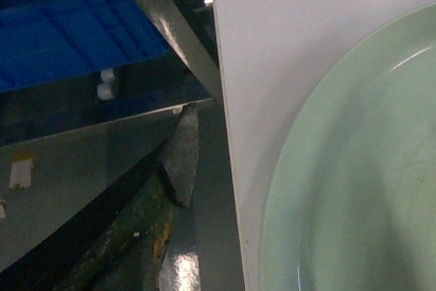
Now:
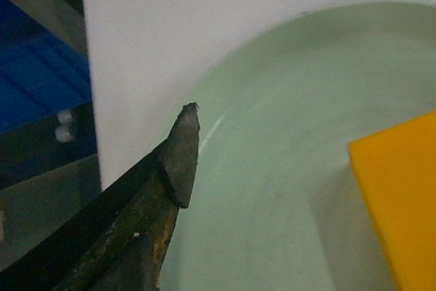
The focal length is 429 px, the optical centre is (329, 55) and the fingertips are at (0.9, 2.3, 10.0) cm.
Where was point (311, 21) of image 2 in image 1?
out of view
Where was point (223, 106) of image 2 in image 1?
[361, 83]
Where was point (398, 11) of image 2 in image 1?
out of view
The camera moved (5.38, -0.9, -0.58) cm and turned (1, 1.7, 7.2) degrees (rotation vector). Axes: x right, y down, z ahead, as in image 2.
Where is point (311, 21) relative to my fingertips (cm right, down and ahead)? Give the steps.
In image 1: out of view, so can't triangulate
Estimated depth ~ 17.7 cm
Right of the camera = (x - centre x) * depth / focal length = (311 - 329) * 17.7 / 429 = -0.7 cm
Down from the camera = (y - centre y) * depth / focal length = (21 - 55) * 17.7 / 429 = -1.4 cm
From the fingertips = (right, down, depth) - fingertips = (-0.7, -1.4, 17.7) - (0.9, 2.3, 10.0) = (-1.6, -3.7, 7.7) cm
Between the fingers? no
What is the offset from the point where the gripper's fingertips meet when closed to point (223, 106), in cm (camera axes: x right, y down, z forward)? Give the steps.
In image 1: (361, 83)
Lens distortion: small
With the camera's turn undone = (361, 83) rotated by (-1, -1.7, -7.2) degrees = (352, 87)
Disparity in x = 352 - 223 = 129 px
Pixels from centre = 352 - 329 = 23 px
Depth = (focal length * move right - pixels from centre * move ahead) / disparity = (429 * 5.38 - 23 * (-0.58)) / 129 = (2308.02 - (-13.34)) / 129 = 2321.36 / 129 = 18.0 cm
Right of the camera = (x - centre x) * depth / focal length = (223 - 329) * 18.0 / 429 = -4.4 cm
Down from the camera = (y - centre y) * depth / focal length = (106 - 55) * 18.0 / 429 = 2.1 cm
From the fingertips = (right, down, depth) - fingertips = (-4.4, 2.1, 18.0) - (0.9, 2.3, 10.0) = (-5.3, -0.2, 8.0) cm
Between the fingers? no
